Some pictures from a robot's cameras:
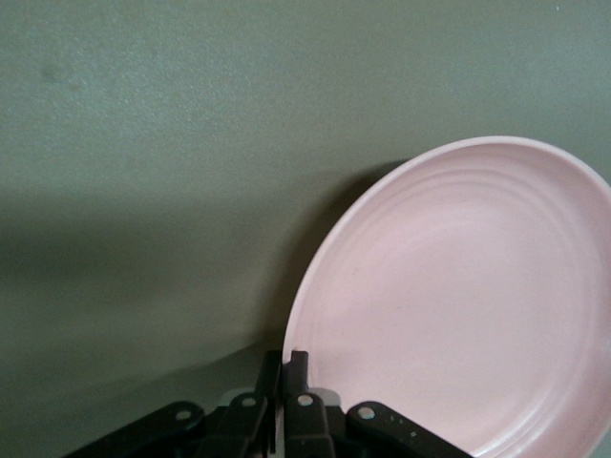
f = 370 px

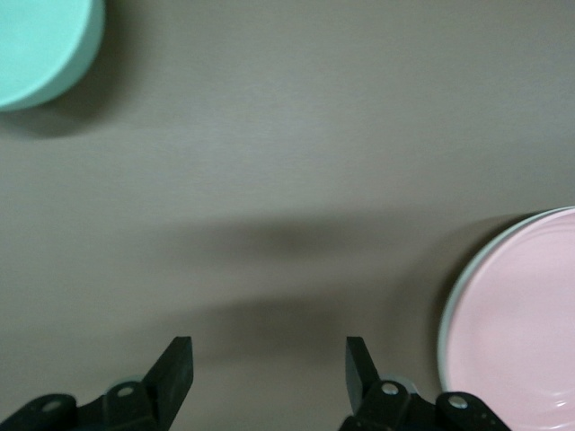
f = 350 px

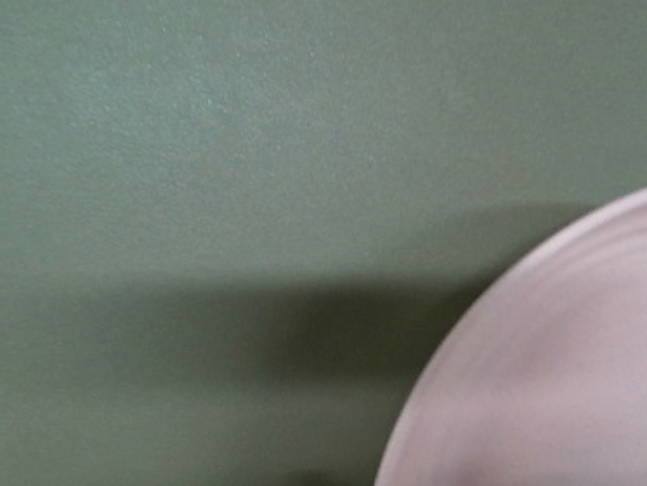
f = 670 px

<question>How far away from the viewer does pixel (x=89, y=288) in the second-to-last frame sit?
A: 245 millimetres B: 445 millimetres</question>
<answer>A: 245 millimetres</answer>
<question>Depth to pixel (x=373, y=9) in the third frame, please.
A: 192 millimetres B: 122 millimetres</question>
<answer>A: 192 millimetres</answer>
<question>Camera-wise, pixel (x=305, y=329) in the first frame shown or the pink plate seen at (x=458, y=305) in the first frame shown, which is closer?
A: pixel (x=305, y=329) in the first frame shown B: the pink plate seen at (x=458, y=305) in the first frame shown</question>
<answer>A: pixel (x=305, y=329) in the first frame shown</answer>
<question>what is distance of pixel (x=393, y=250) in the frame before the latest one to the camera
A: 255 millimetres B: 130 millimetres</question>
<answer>A: 255 millimetres</answer>
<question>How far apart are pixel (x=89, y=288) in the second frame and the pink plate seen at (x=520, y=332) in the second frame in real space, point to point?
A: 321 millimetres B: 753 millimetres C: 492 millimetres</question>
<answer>A: 321 millimetres</answer>
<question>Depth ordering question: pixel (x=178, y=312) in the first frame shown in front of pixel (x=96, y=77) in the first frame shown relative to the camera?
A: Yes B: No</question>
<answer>B: No</answer>
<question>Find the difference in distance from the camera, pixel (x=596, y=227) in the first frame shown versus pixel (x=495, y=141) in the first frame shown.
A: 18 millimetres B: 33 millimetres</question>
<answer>B: 33 millimetres</answer>
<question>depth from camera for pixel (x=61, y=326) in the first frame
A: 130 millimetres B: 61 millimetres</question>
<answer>A: 130 millimetres</answer>
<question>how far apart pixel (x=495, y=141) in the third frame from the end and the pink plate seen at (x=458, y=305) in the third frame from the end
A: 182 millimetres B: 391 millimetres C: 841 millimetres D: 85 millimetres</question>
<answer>D: 85 millimetres</answer>
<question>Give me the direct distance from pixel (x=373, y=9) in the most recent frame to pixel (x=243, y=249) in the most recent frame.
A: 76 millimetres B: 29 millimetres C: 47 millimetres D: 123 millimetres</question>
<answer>A: 76 millimetres</answer>
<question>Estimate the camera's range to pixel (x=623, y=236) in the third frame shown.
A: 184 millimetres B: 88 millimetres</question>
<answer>A: 184 millimetres</answer>
